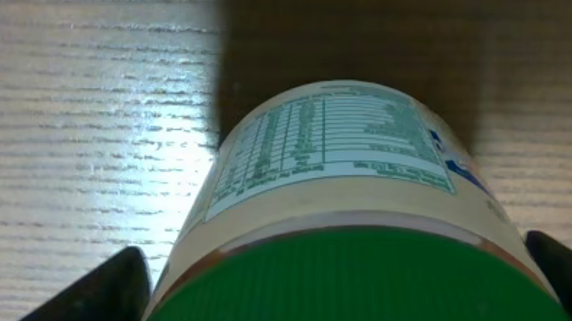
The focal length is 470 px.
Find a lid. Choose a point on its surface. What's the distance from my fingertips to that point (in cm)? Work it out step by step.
Where the fingertips would meet: at (322, 281), depth ≈ 9.5 cm
Lid: at (364, 298), depth ≈ 5.3 cm
Ahead = object depth - fingertip depth = 5.3 - 9.5 = -4.2 cm
Right of the fingertips ≈ 0.5 cm
Down from the fingertips ≈ -1.3 cm
Distance = √(ahead² + right² + down²) = √((-4.2)² + 0.5² + (-1.3)²) = 4.4 cm
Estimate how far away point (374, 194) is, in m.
0.068
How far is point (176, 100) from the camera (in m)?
0.117
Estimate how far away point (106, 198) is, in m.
0.127
